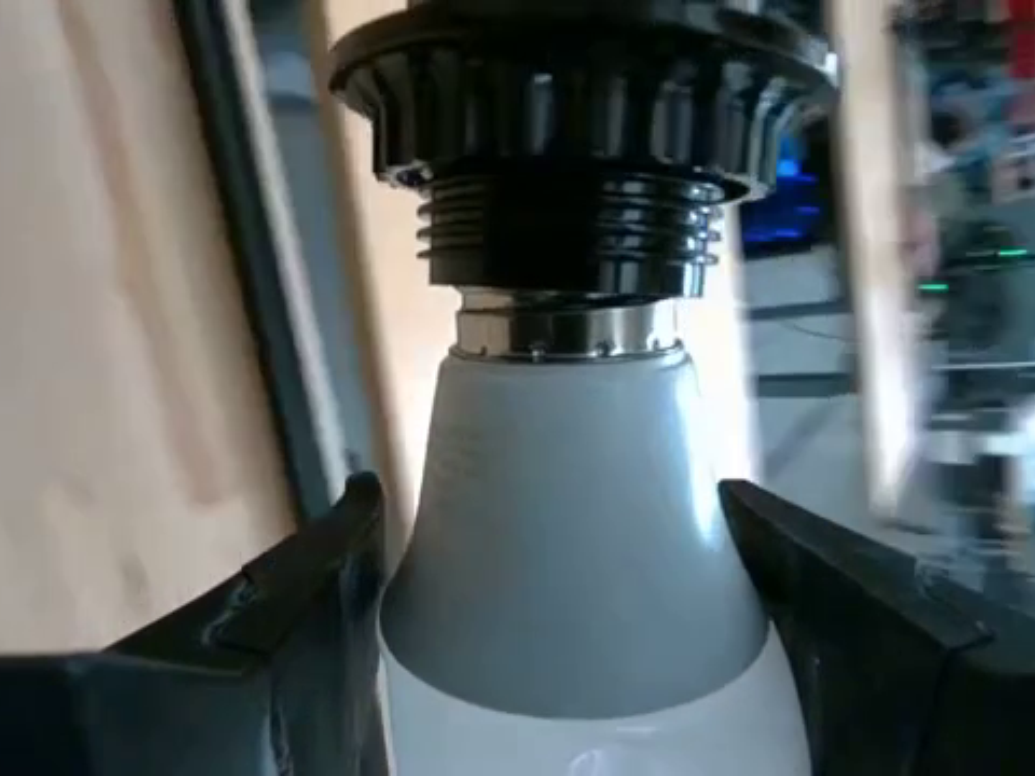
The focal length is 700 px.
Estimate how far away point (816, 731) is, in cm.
7.8
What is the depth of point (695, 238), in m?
0.081
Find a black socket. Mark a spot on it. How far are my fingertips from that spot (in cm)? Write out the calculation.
Where the fingertips would meet: at (564, 512), depth: about 10.9 cm
Black socket: at (585, 119), depth: about 7.0 cm
Ahead = object depth - fingertip depth = 7.0 - 10.9 = -3.9 cm
Right of the fingertips: about -0.2 cm
Down from the fingertips: about -4.6 cm
Distance = sqrt(ahead^2 + right^2 + down^2) = sqrt((-3.9)^2 + (-0.2)^2 + (-4.6)^2) = 6.0 cm
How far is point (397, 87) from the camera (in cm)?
7.8
